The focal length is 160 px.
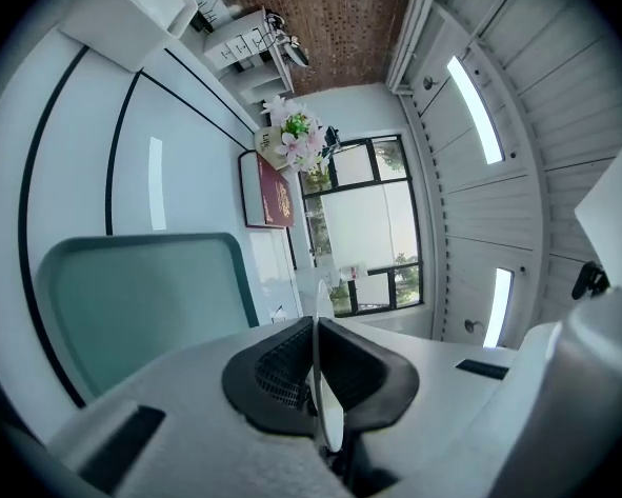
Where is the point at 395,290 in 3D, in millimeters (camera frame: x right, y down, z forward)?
(1756, 877, 3056)

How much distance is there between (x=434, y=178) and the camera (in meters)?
2.256

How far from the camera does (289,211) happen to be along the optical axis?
18.23 inches

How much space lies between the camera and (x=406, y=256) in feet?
9.633

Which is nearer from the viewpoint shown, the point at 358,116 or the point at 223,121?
the point at 223,121

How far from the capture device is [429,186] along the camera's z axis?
2.298 meters

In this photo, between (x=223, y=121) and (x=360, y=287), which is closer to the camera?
(x=223, y=121)

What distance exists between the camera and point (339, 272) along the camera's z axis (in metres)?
2.601

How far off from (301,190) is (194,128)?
3.026 m

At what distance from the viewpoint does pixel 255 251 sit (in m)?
0.330

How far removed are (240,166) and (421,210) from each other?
3.270 metres

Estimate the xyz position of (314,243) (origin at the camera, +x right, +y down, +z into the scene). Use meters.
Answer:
(0.063, -0.106, 3.179)

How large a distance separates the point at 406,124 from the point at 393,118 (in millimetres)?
295

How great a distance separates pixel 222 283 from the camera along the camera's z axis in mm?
216

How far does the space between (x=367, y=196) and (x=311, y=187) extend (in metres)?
1.128

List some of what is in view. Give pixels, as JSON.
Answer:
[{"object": "plate", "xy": [322, 378]}, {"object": "tray", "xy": [145, 299]}]

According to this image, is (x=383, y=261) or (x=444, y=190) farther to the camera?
(x=383, y=261)

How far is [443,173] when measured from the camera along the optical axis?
2040mm
